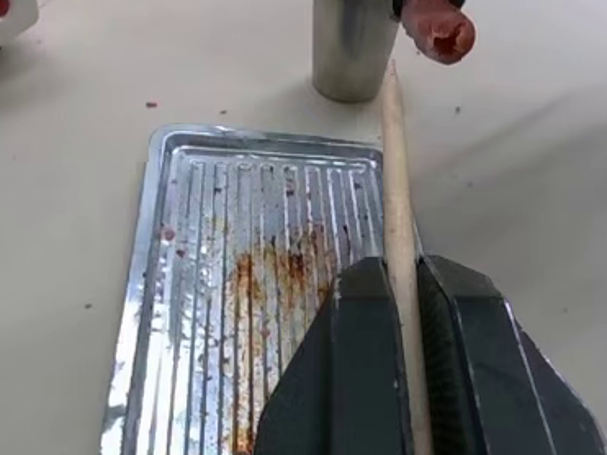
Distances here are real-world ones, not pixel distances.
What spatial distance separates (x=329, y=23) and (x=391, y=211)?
0.28 meters

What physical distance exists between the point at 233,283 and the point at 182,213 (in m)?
0.05

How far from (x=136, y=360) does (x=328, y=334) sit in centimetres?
19.3

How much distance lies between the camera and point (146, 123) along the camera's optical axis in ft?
1.19

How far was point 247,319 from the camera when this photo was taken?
0.27m

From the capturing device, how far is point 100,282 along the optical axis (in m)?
0.28

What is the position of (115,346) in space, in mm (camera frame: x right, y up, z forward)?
(-74, -47, 260)

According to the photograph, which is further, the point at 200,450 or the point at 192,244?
the point at 192,244

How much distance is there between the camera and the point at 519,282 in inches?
12.31

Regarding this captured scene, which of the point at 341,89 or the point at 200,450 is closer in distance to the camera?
the point at 200,450

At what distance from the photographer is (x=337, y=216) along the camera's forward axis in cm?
31.7

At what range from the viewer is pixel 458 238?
32.9 cm

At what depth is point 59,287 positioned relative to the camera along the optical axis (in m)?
0.28

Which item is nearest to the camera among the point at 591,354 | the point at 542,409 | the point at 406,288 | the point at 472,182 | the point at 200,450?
the point at 542,409

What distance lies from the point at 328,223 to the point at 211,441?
0.397ft

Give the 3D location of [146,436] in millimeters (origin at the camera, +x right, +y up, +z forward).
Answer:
(-56, -75, 232)

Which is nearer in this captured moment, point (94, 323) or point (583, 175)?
point (94, 323)

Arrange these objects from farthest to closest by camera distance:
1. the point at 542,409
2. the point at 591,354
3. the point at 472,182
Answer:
the point at 472,182 → the point at 591,354 → the point at 542,409

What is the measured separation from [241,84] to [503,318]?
350 millimetres

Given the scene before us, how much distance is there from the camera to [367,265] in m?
0.09

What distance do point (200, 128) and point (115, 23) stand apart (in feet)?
0.47

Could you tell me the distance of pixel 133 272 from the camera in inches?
11.00

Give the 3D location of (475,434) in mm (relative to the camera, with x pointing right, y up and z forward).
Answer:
(17, -20, 61)
